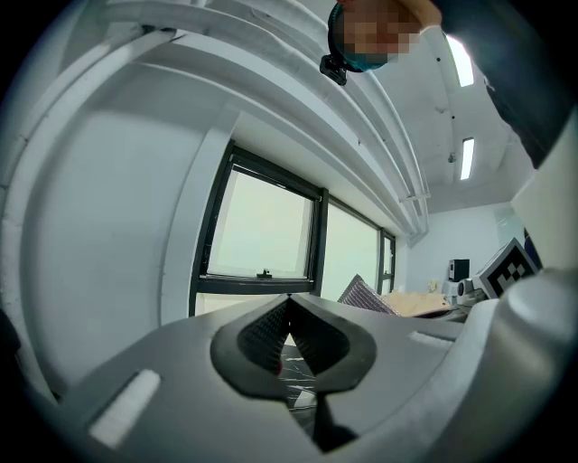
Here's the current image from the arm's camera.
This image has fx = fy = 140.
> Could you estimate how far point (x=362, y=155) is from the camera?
Looks like 104.5 cm.
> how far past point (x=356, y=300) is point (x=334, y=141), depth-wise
Depth difference is 79.3 cm.
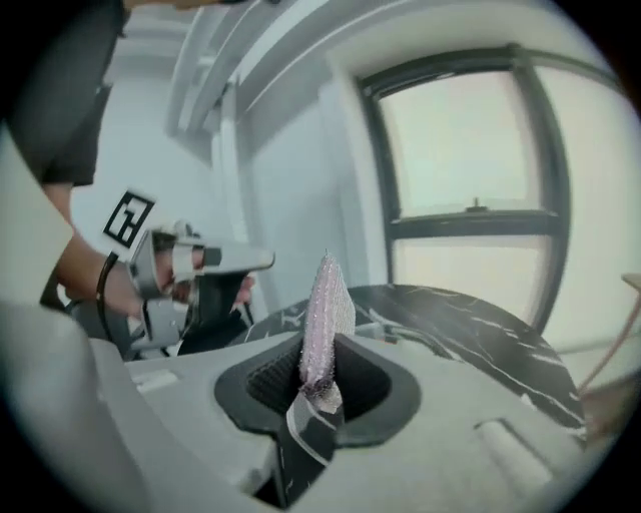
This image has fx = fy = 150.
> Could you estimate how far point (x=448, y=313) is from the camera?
Looks like 32.2 cm.
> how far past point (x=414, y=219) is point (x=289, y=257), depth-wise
Depth difference is 20.5 cm.
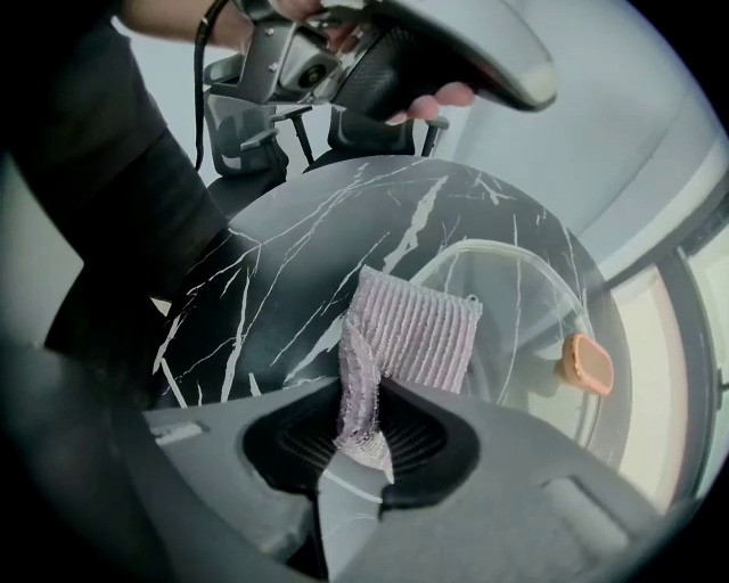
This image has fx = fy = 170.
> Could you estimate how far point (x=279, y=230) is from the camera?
Looks like 18.3 cm.
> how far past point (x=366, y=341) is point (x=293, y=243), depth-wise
Depth difference is 6.2 cm.
